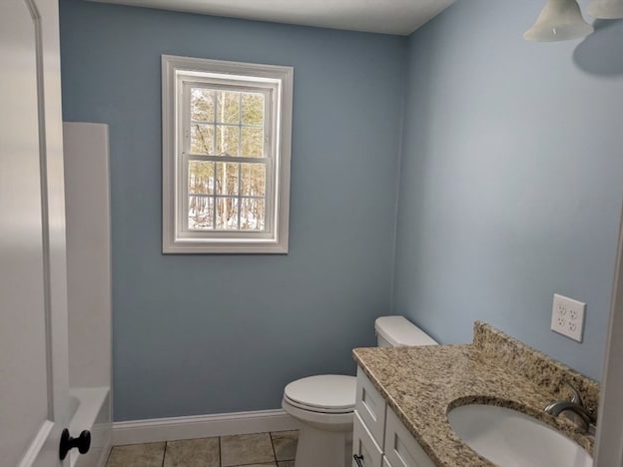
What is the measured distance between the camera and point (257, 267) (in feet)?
8.28

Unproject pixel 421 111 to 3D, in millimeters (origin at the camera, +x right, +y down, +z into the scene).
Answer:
(614, -680, 2353)

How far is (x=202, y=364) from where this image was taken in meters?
2.52

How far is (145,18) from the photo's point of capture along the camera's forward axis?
2.23 m

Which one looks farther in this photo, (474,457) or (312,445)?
(312,445)

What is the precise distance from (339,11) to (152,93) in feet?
3.58

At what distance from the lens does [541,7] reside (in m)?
1.49

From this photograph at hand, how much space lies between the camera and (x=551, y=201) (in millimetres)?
1429

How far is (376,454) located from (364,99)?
1910 millimetres

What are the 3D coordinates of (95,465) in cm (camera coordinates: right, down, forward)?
(-106, 114, 207)

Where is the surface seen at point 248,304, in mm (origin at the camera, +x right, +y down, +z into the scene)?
(-380, 428, 2532)

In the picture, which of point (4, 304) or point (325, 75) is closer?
point (4, 304)

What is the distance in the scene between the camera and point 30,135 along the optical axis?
2.57 ft

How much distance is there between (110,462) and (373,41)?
9.18 ft

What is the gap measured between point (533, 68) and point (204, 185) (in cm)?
177

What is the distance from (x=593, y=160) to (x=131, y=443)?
264cm

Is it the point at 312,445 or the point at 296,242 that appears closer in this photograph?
the point at 312,445

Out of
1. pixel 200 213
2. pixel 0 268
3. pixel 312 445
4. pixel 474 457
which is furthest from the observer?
pixel 200 213

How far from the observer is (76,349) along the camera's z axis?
2290 millimetres

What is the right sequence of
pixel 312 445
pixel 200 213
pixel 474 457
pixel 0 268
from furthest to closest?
1. pixel 200 213
2. pixel 312 445
3. pixel 474 457
4. pixel 0 268

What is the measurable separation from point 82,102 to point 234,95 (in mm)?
809

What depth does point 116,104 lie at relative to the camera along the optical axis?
2250 millimetres

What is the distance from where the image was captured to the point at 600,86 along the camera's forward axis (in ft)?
4.10
